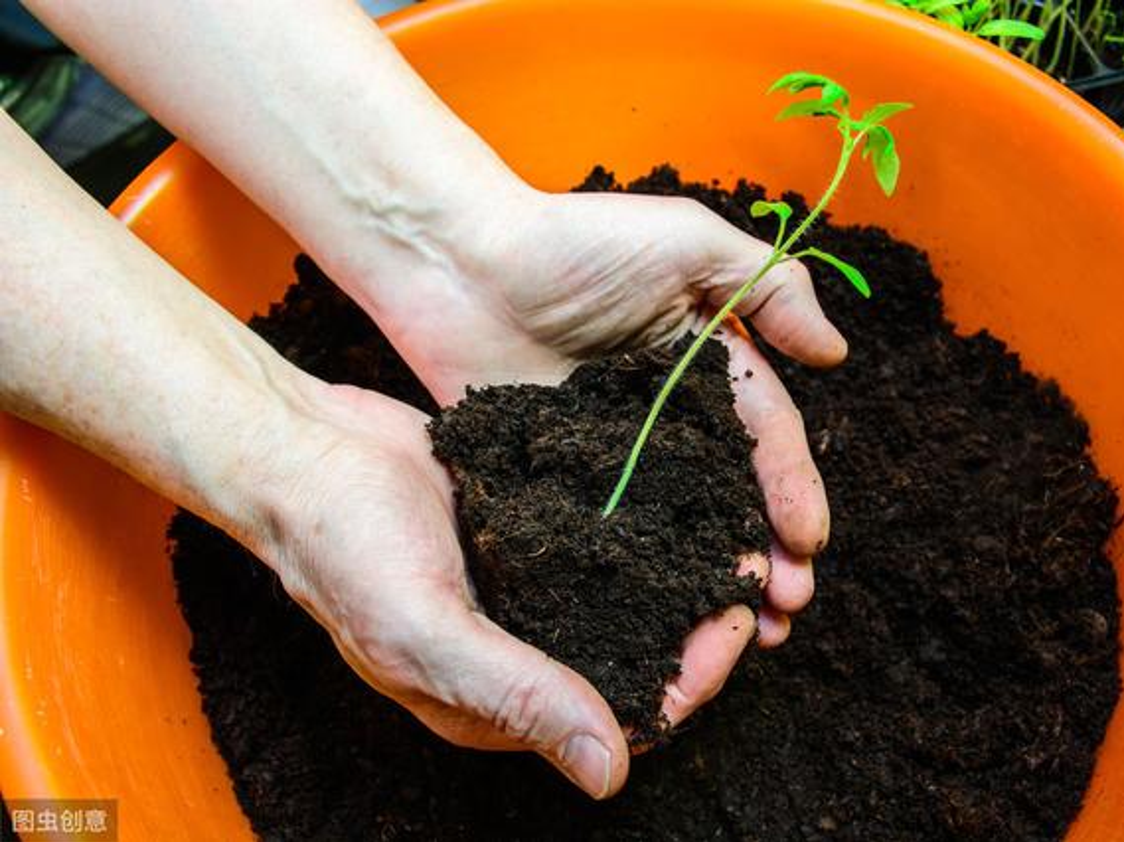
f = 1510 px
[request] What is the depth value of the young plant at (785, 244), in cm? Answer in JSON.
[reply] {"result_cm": 50.6}
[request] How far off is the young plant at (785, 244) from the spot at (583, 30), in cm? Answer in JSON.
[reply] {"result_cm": 15.0}
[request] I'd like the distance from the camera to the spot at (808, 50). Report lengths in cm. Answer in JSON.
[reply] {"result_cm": 58.0}
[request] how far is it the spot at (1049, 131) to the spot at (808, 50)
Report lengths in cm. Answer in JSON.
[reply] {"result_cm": 9.8}
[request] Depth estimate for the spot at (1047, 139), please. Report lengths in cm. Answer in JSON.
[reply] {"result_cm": 54.3}
